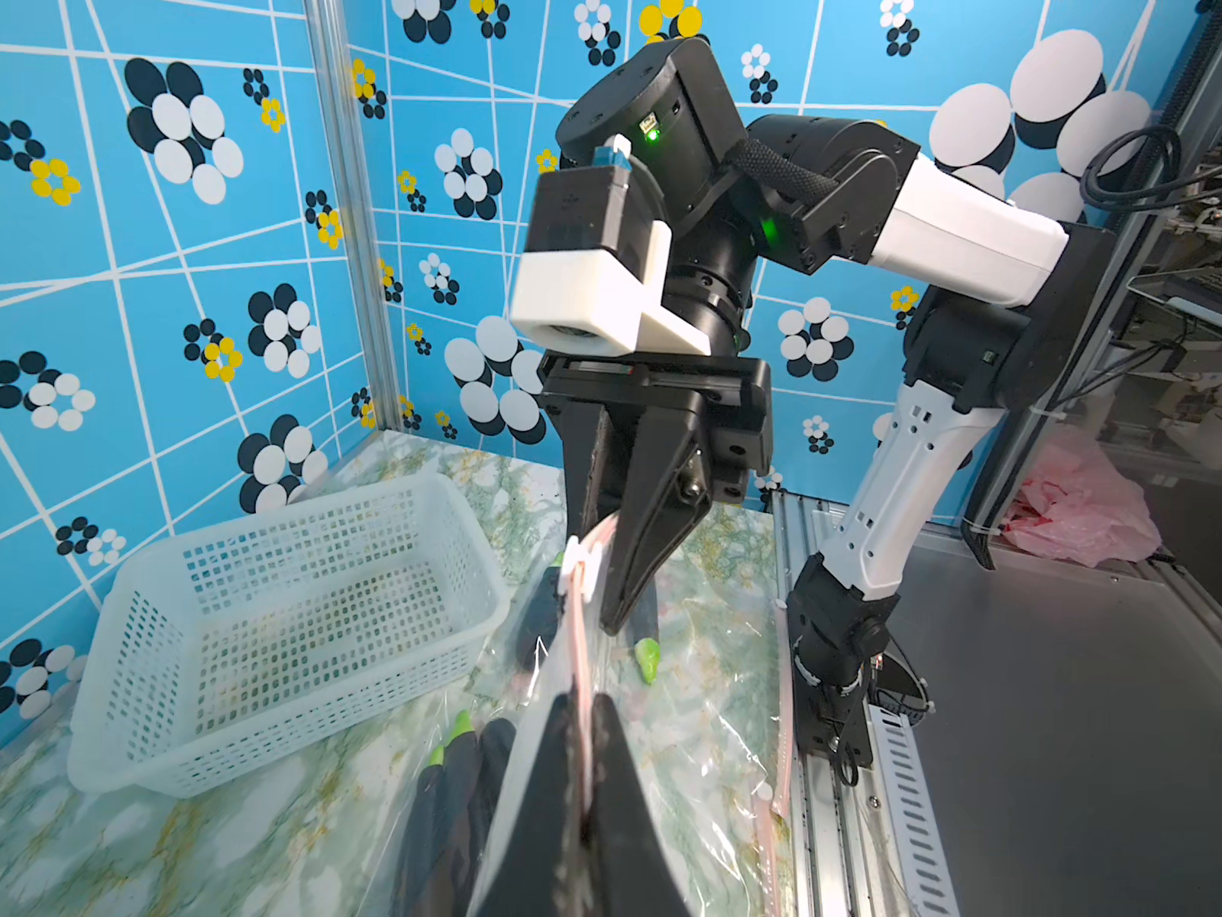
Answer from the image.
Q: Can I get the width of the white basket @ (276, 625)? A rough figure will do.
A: ~26cm
